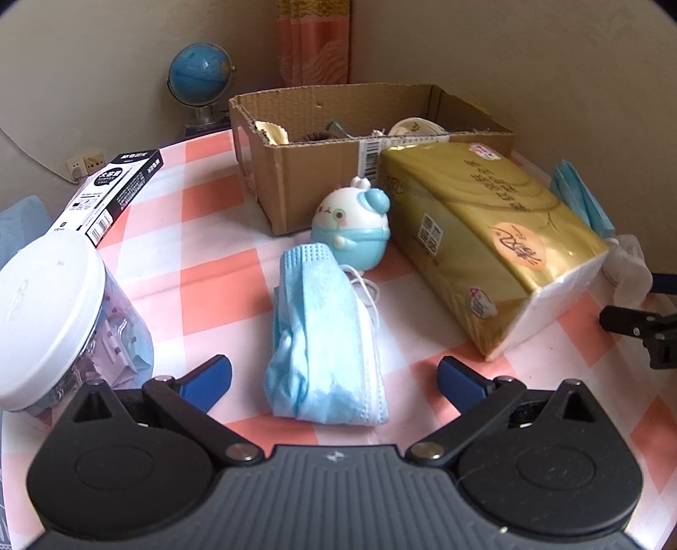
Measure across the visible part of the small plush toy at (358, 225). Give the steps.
Actual span: about 4.4 cm
Opposite edges: (325, 198), (385, 247)
Apparent span = sqrt((385 - 325)^2 + (247 - 198)^2) = 77 px
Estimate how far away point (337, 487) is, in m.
0.05
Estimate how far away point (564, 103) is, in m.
0.26
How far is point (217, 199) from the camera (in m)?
0.25
